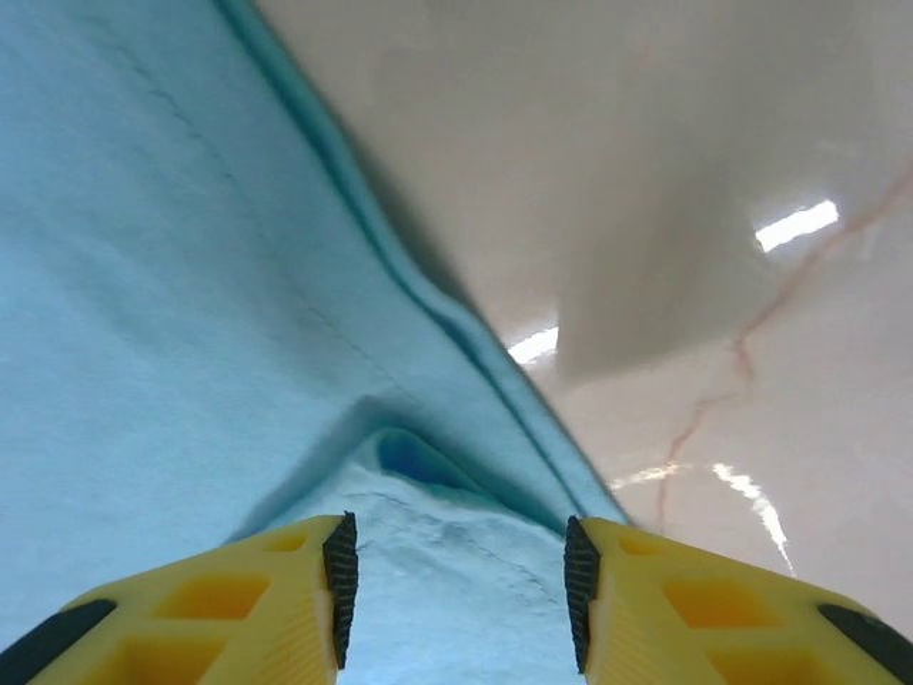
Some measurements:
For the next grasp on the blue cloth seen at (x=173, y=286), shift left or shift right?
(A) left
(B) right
A

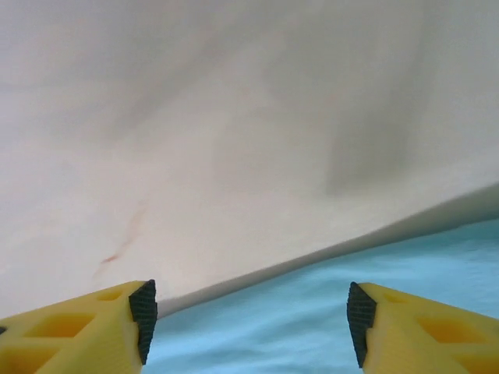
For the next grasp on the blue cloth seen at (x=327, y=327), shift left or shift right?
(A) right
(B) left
A

